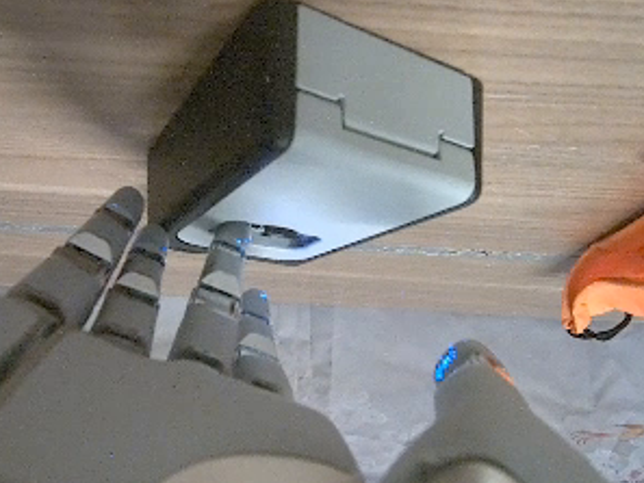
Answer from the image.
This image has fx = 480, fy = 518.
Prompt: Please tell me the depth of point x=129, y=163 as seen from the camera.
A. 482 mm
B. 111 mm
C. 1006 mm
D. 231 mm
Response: D. 231 mm

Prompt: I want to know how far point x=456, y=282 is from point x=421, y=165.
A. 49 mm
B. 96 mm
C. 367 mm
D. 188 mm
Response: C. 367 mm

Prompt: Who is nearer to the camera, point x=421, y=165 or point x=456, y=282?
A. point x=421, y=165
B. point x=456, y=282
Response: A. point x=421, y=165

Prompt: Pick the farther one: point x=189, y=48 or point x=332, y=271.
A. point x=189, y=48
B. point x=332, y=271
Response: B. point x=332, y=271

